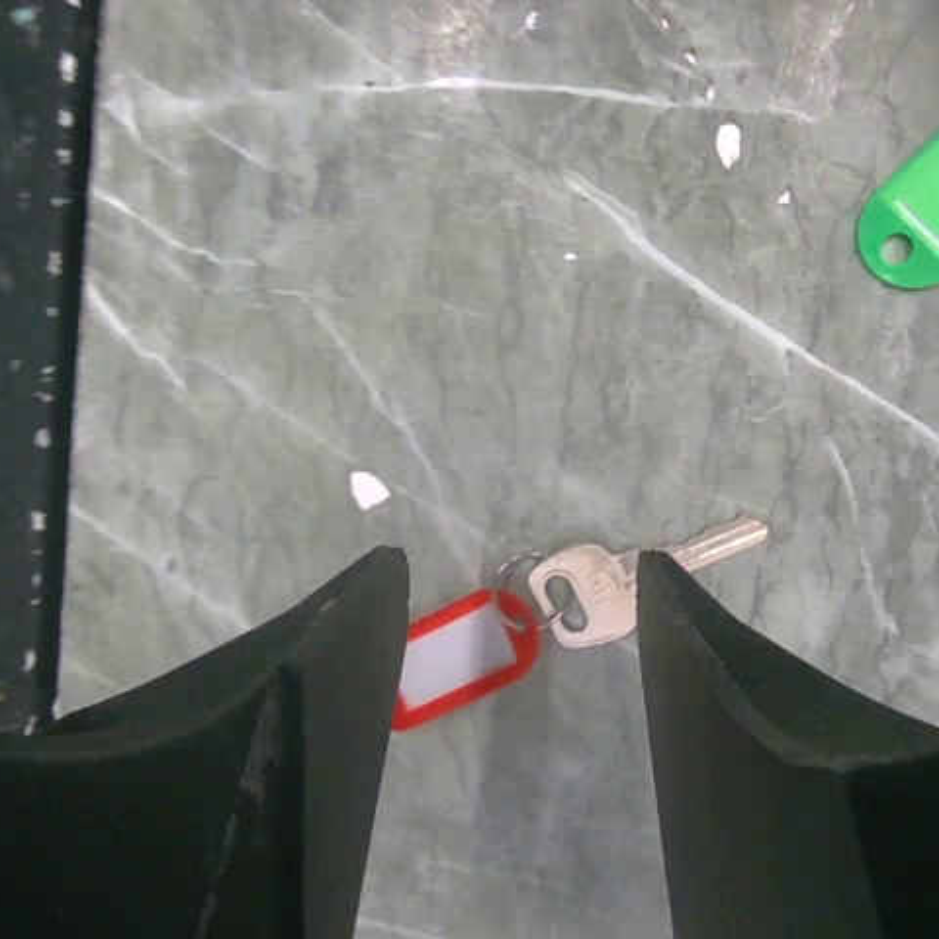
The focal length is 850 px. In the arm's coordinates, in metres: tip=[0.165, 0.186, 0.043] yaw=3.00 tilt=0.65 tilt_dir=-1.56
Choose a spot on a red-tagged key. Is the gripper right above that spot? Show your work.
Red-tagged key: pixel (466, 662)
Where the gripper would land: (544, 507)
Offset right in the picture ≈ -0.018 m
Offset up in the picture ≈ -0.039 m
Picture right, in the arm's axes = (cos(yaw), sin(yaw)) = (cos(3.00), sin(3.00)) = (-0.990, 0.141)
Picture up, in the arm's axes = (-sin(yaw), cos(yaw)) = (-0.141, -0.990)
Move = offset right · picture right + offset up · picture up = -0.018 · (-0.990, 0.141) + (-0.039) · (-0.141, -0.990) = (0.023, 0.036) m
Target = tip + move = (0.165, 0.186) + (0.023, 0.036) = (0.188, 0.222) m
Length of the move = √(0.023² + 0.036²) = 0.043 m
Lined up (within 0.02 m)? 0.043 ≥ 0.02, so no
